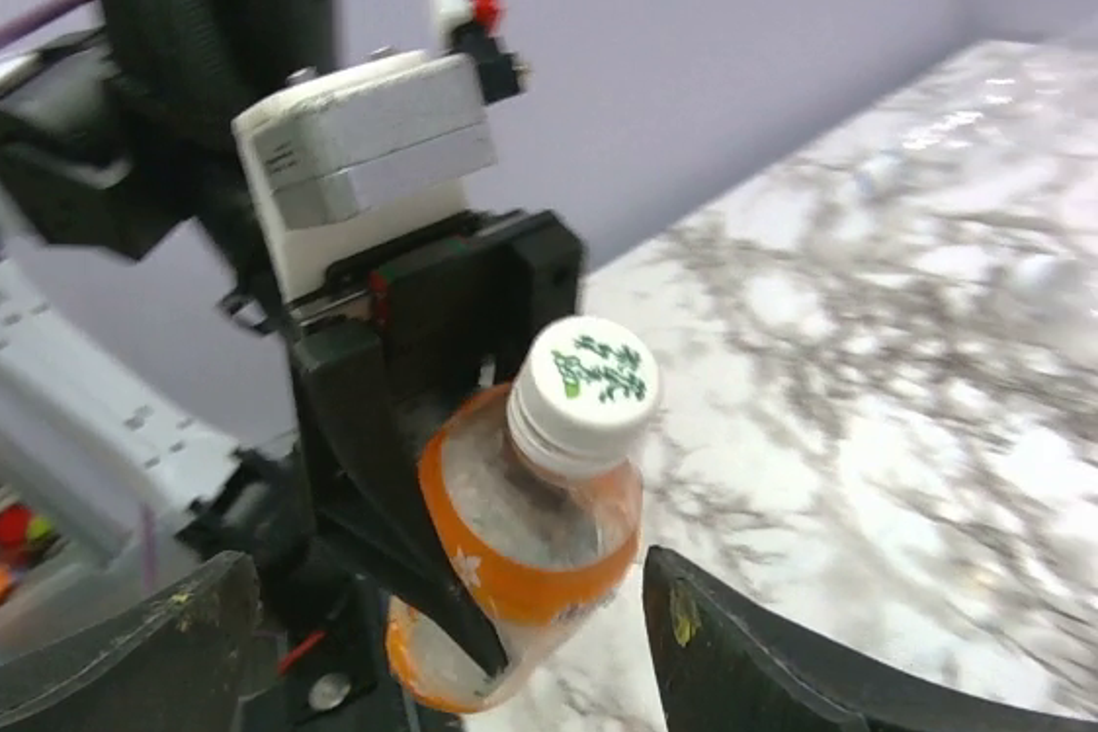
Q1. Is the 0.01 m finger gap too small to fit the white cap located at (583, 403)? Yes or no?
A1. yes

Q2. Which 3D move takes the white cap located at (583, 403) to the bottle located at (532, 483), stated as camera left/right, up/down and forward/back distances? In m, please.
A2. left by 0.01, then down by 0.02, then forward by 0.03

